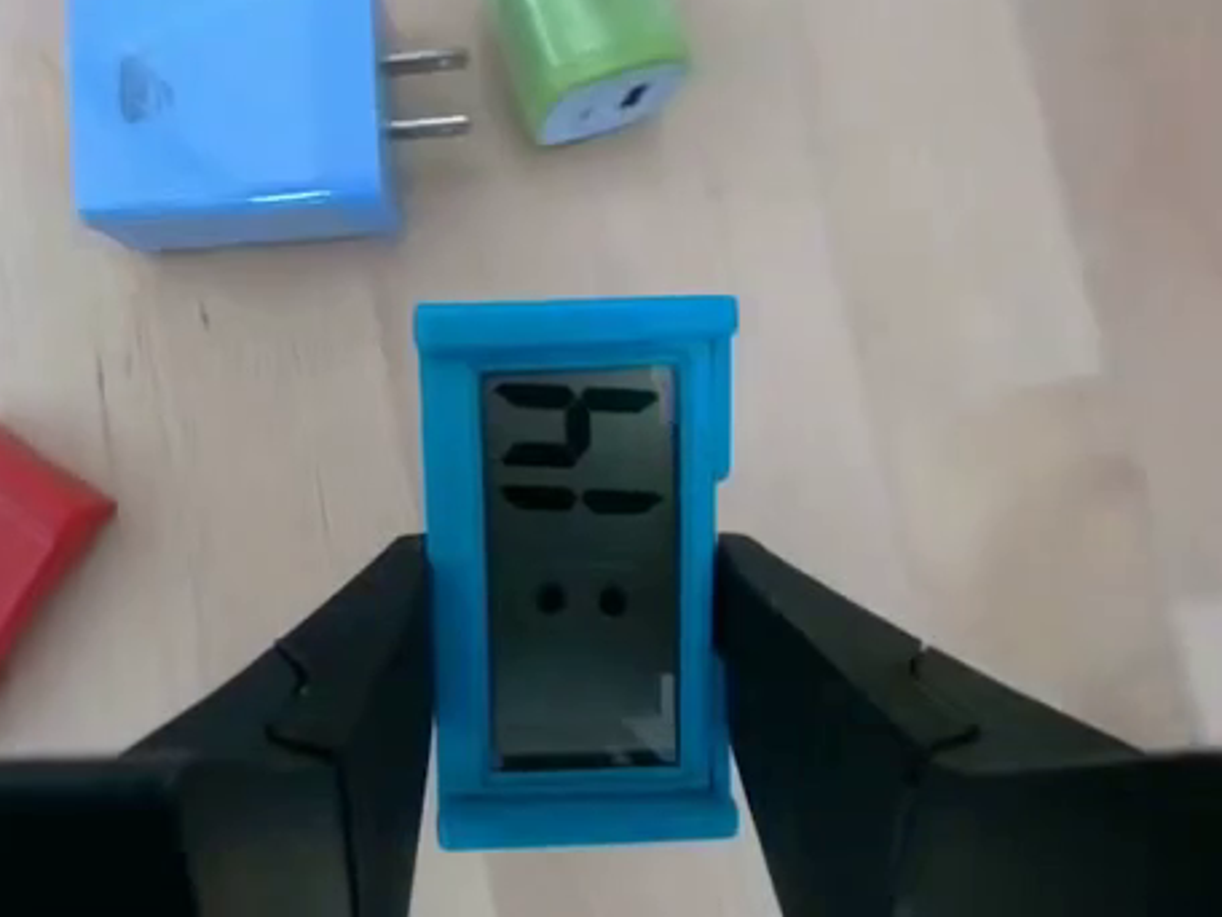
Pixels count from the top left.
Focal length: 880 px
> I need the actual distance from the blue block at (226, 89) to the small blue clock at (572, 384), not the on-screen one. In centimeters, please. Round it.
10cm
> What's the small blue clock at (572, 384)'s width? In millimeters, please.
30mm
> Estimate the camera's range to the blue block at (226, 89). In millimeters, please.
153mm
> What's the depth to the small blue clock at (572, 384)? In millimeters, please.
93mm
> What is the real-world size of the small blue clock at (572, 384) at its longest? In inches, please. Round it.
2in
